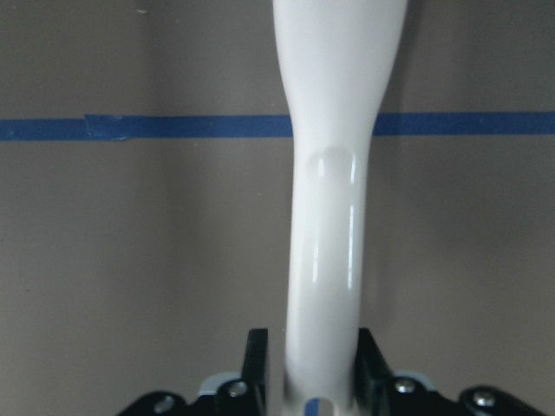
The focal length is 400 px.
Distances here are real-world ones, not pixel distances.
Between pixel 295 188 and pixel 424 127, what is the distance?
77 mm

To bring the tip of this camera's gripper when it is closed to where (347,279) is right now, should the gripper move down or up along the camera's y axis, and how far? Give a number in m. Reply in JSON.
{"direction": "up", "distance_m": 0.036}

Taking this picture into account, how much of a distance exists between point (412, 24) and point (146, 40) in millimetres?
107

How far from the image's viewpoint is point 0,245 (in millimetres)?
202

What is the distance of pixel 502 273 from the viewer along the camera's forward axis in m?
0.203

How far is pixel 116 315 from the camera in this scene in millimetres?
218

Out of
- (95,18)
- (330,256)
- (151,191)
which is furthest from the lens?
(151,191)

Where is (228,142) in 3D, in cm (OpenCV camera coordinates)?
(-2.4, -2.8, 17.9)

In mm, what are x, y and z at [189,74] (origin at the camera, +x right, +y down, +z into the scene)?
(-39, -55, 168)

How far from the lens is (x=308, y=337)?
5.23 inches

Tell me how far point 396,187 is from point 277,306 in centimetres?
8.8

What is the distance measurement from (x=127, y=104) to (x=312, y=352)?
127 mm

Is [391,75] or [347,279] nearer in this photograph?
[347,279]

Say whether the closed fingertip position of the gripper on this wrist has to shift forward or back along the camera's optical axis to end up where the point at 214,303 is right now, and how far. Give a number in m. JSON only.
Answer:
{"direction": "forward", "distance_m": 0.054}

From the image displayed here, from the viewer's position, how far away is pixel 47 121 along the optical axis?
0.578 ft

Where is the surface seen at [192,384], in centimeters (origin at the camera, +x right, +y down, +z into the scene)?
(-5.4, 10.6, 23.7)

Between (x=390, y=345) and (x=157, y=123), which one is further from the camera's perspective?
(x=390, y=345)

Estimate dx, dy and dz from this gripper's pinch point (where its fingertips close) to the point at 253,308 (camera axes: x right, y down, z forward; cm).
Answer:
(-2.6, -0.5, 5.5)

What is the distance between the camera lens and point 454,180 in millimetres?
184

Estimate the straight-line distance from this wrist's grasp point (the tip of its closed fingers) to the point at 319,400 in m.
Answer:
0.023

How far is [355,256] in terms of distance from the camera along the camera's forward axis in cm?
13.1

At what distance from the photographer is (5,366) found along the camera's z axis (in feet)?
0.769

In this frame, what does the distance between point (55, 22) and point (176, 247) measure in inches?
4.32

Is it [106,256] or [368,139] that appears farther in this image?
[106,256]

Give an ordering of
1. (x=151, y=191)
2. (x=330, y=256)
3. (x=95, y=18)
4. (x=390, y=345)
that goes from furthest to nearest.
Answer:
(x=390, y=345) > (x=151, y=191) > (x=95, y=18) > (x=330, y=256)

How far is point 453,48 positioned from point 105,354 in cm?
23.6

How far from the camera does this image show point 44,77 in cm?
16.9
